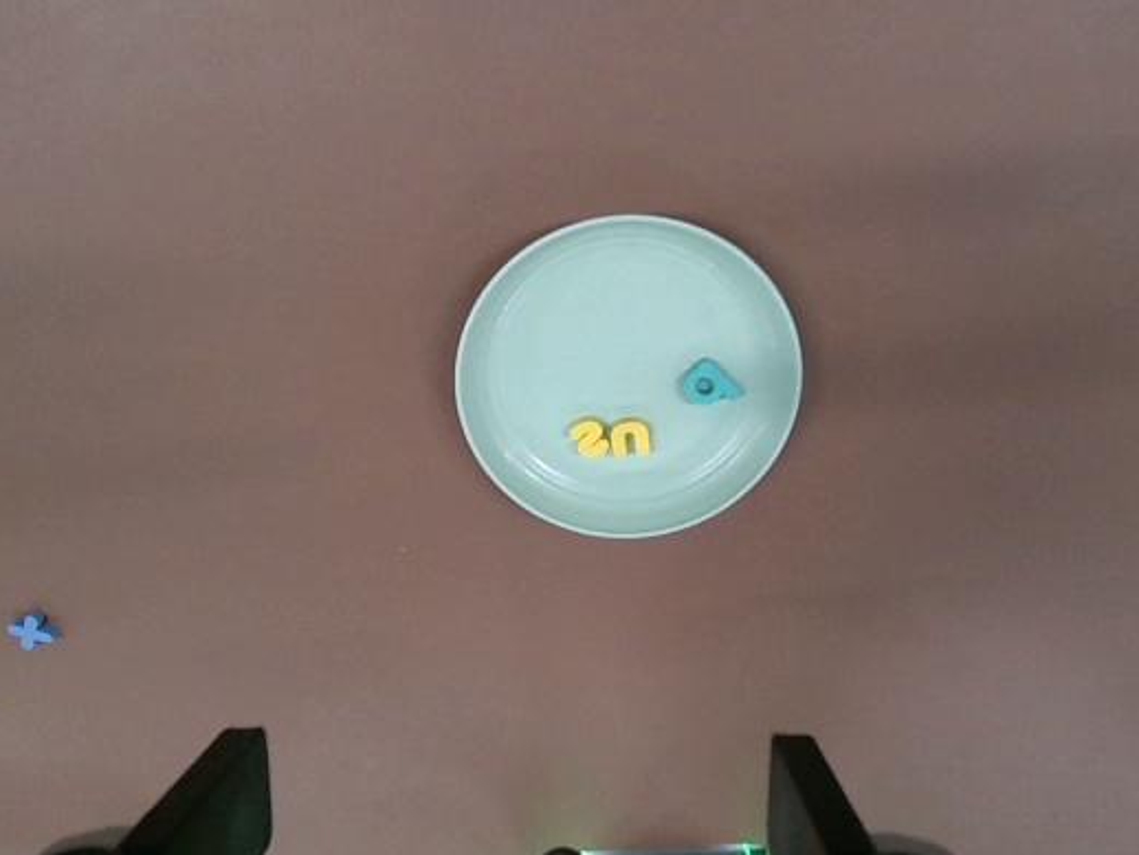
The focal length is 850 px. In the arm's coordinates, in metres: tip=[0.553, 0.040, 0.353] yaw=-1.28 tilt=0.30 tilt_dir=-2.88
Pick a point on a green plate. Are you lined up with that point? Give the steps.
Green plate: at (590, 328)
Going straight down, the gripper lands at: (562, 298)
Gap right in the picture ≈ 0.015 m
Gap up in the picture ≈ -0.018 m
Picture right, in the arm's axes = (cos(yaw), sin(yaw)) = (cos(-1.28), sin(-1.28)) = (0.287, -0.958)
Picture up, in the arm's axes = (-sin(yaw), cos(yaw)) = (0.958, 0.287)
Move = gap right × picture right + gap up × picture up = 0.015 × (0.287, -0.958) + (-0.018) × (0.958, 0.287) = (-0.013, -0.020) m
Target = tip + move = (0.553, 0.040) + (-0.013, -0.020) = (0.540, 0.020) m
Length of the move = √((-0.013)² + (-0.020)²) = 0.024 m
Lined up (within 0.02 m)? 0.024 ≥ 0.02, so no
